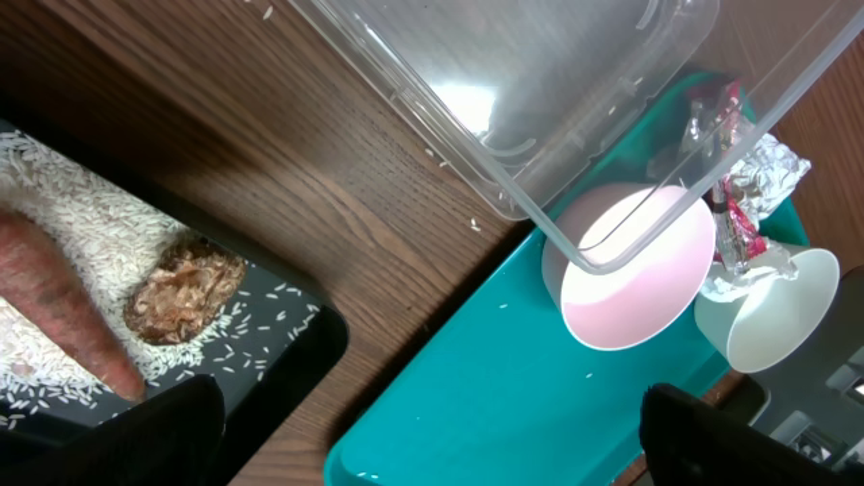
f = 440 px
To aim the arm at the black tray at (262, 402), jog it 107 mm left and 138 mm down.
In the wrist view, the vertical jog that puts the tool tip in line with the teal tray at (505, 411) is 218 mm down.
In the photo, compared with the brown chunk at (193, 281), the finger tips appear lower.
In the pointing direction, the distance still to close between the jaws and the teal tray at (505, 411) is 201 mm.
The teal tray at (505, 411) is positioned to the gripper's right.
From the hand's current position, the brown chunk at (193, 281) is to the left.
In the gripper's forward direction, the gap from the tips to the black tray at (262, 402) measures 132 mm.
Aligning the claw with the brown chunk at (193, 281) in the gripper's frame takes 119 mm left and 40 mm down.
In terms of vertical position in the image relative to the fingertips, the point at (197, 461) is further down.
